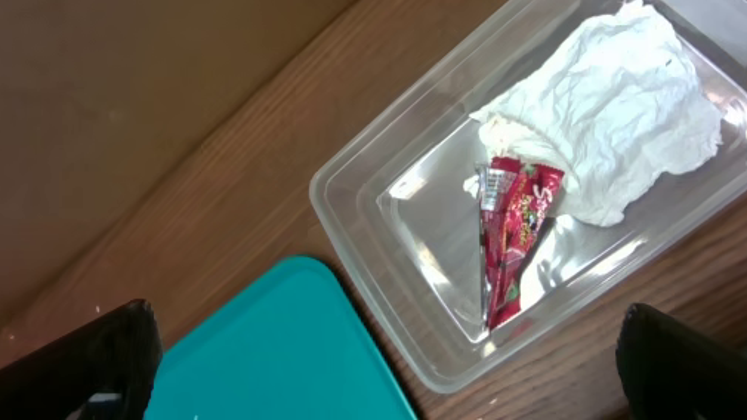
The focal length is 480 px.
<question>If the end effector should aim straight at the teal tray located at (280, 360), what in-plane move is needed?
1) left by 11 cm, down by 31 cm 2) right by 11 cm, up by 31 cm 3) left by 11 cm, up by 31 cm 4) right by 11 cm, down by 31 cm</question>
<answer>1)</answer>
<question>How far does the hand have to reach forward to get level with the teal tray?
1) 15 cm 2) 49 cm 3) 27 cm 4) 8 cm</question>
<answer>3)</answer>
